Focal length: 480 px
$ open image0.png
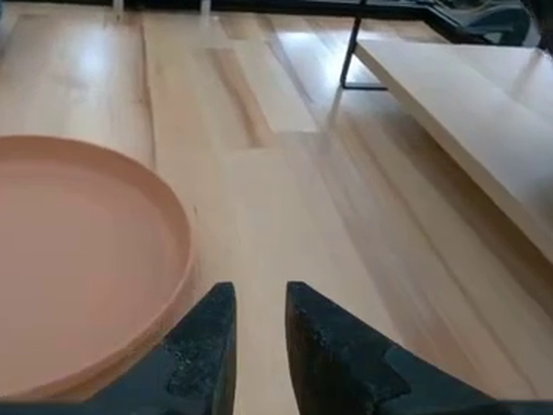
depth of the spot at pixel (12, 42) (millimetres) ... 446
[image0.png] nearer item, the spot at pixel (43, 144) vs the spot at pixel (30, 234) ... spot at pixel (30, 234)
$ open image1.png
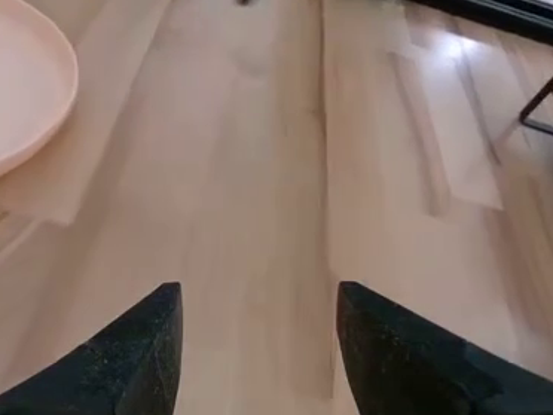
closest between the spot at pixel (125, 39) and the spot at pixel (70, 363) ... spot at pixel (70, 363)
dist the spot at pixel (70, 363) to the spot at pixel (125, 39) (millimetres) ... 323
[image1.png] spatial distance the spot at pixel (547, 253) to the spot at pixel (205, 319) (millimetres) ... 245
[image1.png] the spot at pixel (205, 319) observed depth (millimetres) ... 224
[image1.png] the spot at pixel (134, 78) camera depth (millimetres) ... 318
